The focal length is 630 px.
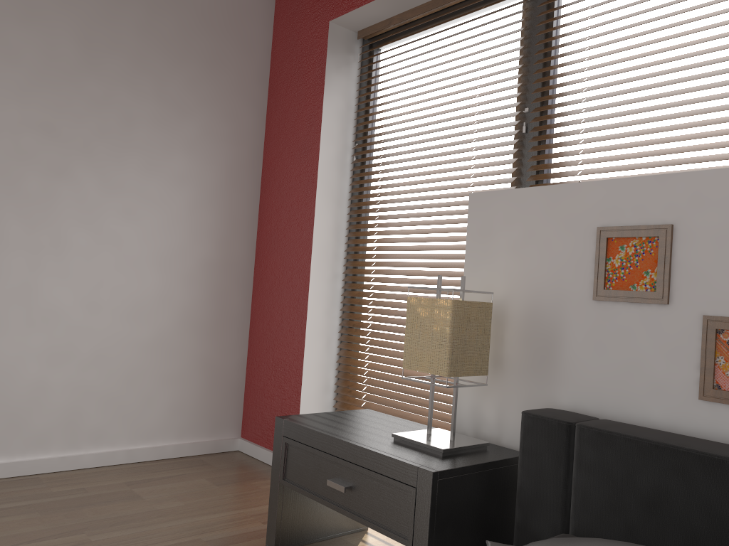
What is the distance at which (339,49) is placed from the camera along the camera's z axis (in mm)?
2984

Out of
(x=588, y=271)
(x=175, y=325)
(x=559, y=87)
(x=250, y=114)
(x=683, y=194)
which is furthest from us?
(x=250, y=114)

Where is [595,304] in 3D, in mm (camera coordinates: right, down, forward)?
(628, 86, 1717)

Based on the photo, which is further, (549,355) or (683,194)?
(549,355)

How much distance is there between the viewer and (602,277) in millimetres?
1696

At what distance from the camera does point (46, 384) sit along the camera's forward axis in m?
2.65

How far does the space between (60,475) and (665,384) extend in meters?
2.33

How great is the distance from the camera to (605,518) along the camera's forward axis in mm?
1455

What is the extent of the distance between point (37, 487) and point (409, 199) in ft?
6.16

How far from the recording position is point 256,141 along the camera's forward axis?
328cm

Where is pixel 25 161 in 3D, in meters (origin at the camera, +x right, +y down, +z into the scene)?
(-1.38, -0.45, 2.58)

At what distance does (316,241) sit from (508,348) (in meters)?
1.26

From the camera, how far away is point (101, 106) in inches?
109

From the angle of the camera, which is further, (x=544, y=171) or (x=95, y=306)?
(x=95, y=306)

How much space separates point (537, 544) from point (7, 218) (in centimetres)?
236

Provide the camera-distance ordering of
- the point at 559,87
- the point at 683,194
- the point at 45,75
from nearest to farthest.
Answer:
the point at 683,194, the point at 559,87, the point at 45,75

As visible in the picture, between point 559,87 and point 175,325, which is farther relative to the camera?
point 175,325

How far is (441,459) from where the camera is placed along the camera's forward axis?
165 cm

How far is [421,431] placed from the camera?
1884 mm

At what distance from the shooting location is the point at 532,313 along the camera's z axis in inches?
73.4

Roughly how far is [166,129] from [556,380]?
6.95 ft

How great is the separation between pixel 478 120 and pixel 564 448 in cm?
137

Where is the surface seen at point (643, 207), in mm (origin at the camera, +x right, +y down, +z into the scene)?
(724, -171, 1637)
